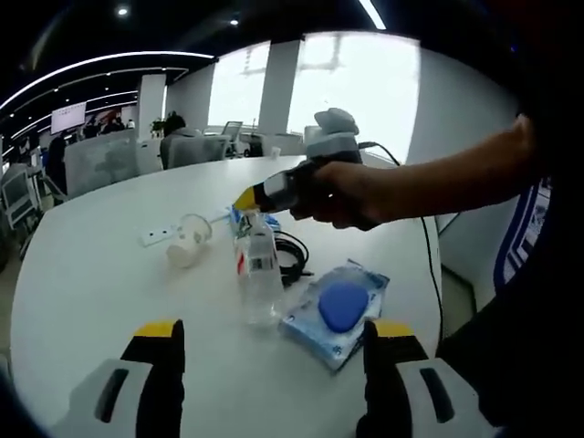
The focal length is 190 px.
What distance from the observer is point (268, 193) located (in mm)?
231

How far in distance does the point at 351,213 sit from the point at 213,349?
24.3 centimetres

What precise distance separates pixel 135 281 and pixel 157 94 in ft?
21.51

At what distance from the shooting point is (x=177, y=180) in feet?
2.37

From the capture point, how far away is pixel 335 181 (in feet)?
0.66

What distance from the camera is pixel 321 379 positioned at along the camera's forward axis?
0.19 meters

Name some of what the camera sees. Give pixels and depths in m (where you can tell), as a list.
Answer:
- coiled black cable (294, 255)
- white power strip (155, 235): 0.386 m
- blue pack (336, 312): 0.272 m
- clear plastic cup (189, 242)
- white table (91, 282)
- clear water bottle (260, 274)

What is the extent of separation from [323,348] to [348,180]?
0.674ft

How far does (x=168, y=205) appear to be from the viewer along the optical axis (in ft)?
1.70

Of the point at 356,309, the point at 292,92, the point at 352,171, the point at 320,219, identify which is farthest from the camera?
the point at 292,92

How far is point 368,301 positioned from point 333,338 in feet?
0.35

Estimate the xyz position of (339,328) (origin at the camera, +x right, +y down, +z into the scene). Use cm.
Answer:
(8.3, 13.9, 24.7)

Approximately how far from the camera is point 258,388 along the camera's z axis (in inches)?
6.82

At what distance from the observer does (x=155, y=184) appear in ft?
2.16

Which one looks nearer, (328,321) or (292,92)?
(328,321)

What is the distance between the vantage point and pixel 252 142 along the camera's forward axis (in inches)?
118.37

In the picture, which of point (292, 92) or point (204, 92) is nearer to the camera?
point (292, 92)

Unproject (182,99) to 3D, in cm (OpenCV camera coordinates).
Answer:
(-319.8, -427.2, 447.8)
